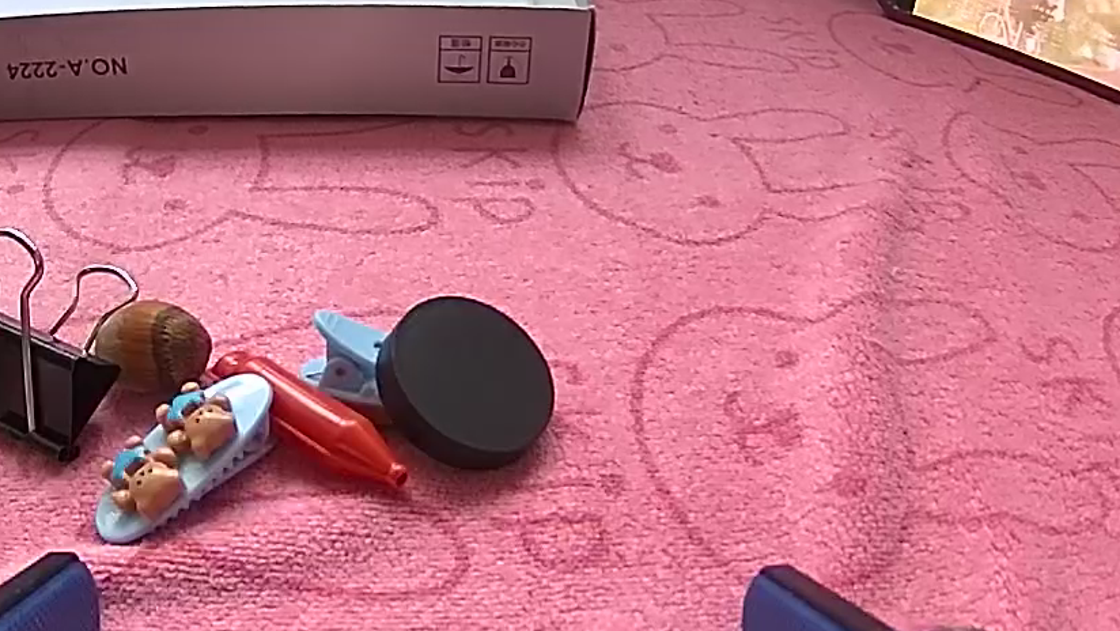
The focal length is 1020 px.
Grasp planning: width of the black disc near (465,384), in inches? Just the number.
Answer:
1.3
